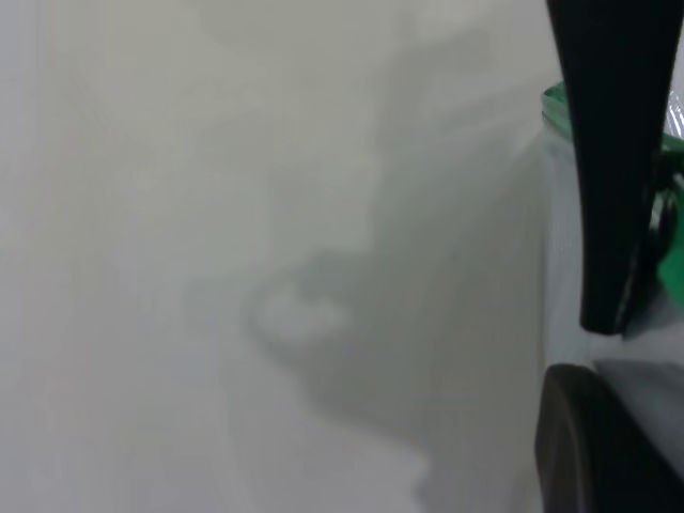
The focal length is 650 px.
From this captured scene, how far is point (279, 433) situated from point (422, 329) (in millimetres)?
82

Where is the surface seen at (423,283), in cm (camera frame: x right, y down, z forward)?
(3.7, 1.0, 32.1)

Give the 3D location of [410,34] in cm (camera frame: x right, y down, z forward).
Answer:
(3.6, -13.3, 38.1)

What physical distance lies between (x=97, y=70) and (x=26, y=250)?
0.118m

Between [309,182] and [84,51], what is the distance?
6.64 inches

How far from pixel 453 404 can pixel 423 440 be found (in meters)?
0.021

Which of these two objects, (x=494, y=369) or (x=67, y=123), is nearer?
(x=494, y=369)

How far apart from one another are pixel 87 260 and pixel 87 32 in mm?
154

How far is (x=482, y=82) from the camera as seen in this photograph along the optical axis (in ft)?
1.194

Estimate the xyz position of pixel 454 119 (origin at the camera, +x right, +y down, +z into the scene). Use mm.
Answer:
(57, -79, 356)

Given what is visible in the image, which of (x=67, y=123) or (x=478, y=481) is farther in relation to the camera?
(x=67, y=123)

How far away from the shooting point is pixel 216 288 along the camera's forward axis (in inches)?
12.99

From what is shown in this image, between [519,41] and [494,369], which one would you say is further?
[519,41]

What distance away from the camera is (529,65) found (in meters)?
0.365

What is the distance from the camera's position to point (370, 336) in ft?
1.025

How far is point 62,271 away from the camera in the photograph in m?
0.342

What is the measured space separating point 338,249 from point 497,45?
152 millimetres

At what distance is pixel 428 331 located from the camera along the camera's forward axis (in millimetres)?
311

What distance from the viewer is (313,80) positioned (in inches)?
14.75

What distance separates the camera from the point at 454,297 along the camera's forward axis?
1.038 ft

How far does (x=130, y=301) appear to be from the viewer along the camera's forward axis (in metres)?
0.331
